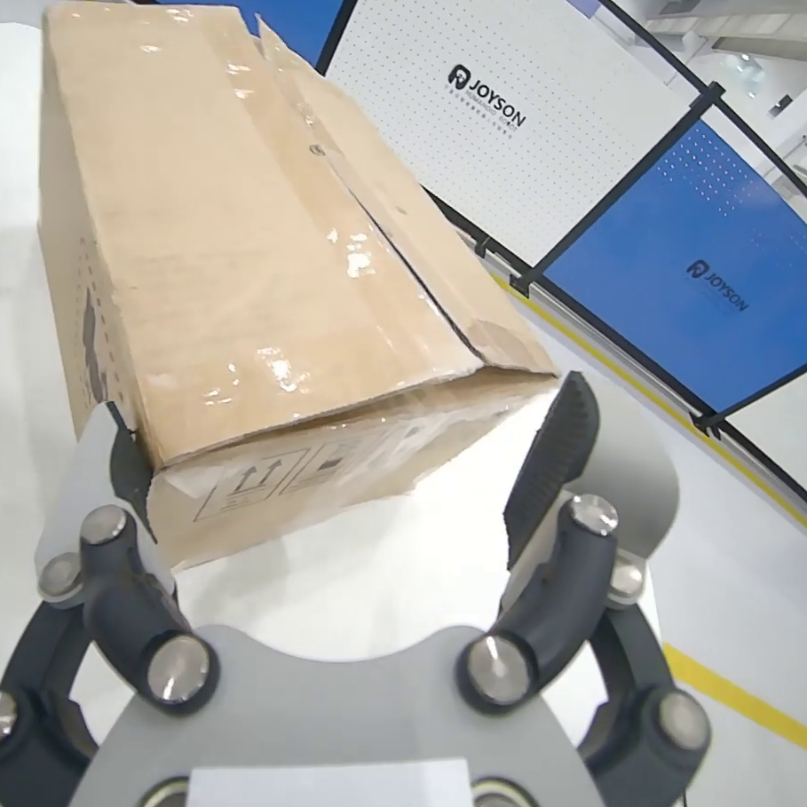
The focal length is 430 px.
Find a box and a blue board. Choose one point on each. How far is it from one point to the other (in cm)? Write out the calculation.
Box: pixel (278, 308), depth ≈ 15.6 cm
Blue board: pixel (700, 265), depth ≈ 210.1 cm
Difference across the image ≈ 182.8 cm
Depth difference = 210.1 − 15.6 = 194.5 cm
Total distance = √(difference across the image² + depth difference²) = √(182.8² + 194.5²) = 266.9 cm
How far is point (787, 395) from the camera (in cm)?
233.1
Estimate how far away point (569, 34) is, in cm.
171.0
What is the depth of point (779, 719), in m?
1.41
